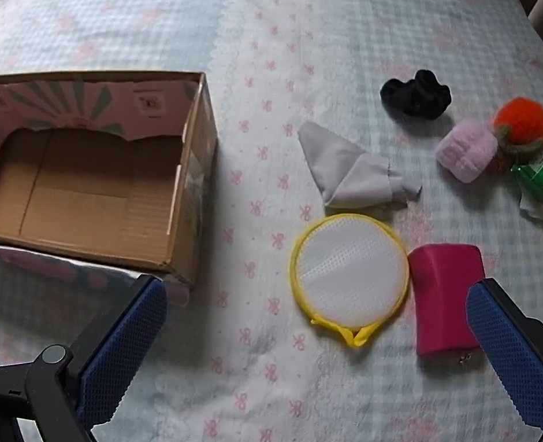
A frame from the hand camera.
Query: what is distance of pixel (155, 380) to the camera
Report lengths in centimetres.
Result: 29.0 centimetres
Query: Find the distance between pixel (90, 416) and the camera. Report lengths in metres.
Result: 0.071 metres
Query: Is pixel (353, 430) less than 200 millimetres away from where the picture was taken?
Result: no
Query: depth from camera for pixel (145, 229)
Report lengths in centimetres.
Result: 33.7 centimetres
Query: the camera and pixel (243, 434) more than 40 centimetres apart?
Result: no
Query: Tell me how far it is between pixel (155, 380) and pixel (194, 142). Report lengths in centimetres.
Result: 21.3 centimetres
